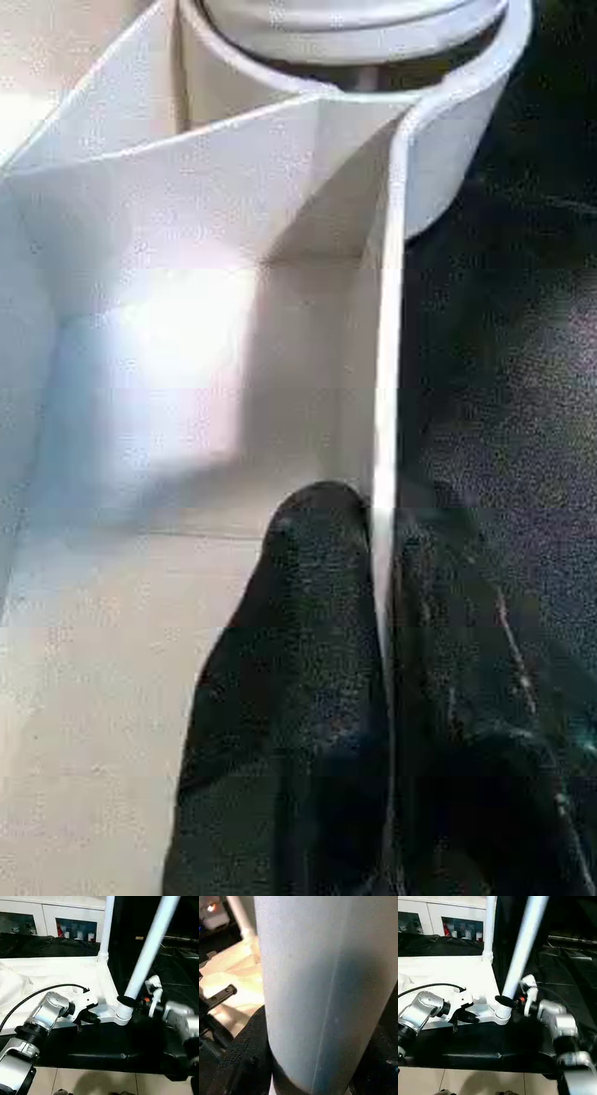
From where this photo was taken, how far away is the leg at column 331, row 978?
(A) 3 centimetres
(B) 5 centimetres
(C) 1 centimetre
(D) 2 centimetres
B
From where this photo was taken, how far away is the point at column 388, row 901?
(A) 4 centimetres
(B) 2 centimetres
A
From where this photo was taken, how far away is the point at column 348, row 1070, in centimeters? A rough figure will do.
7 centimetres.
